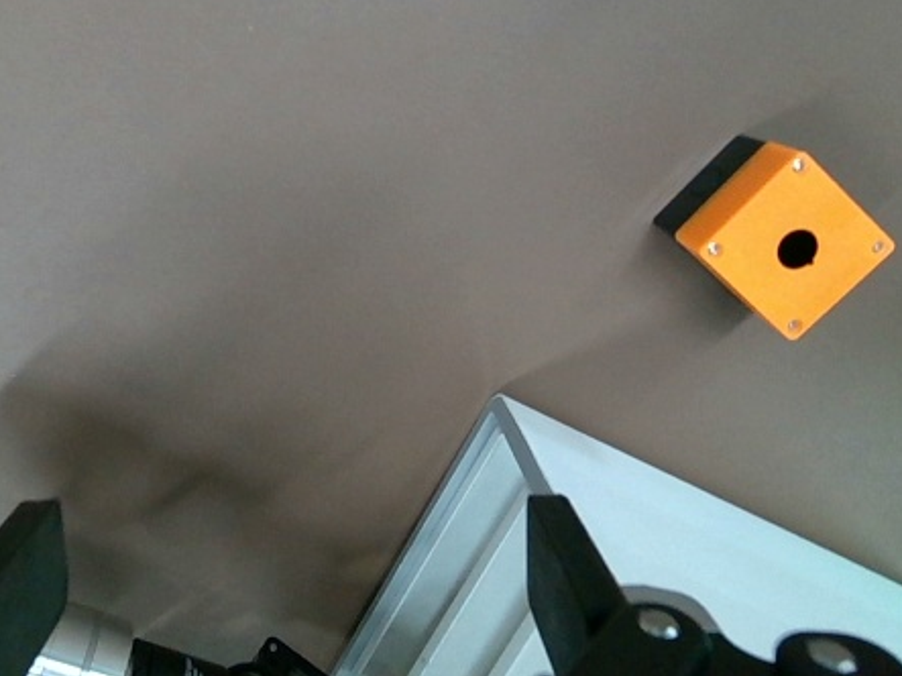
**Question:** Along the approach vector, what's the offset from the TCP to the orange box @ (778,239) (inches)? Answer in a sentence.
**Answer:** Ignoring sideways offset, the orange box @ (778,239) is ahead of the fingertips along the gripper's axis by 9.4 inches.

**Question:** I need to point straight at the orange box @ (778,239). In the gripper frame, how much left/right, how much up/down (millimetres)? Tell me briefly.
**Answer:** Move the gripper 234 millimetres right and 25 millimetres up.

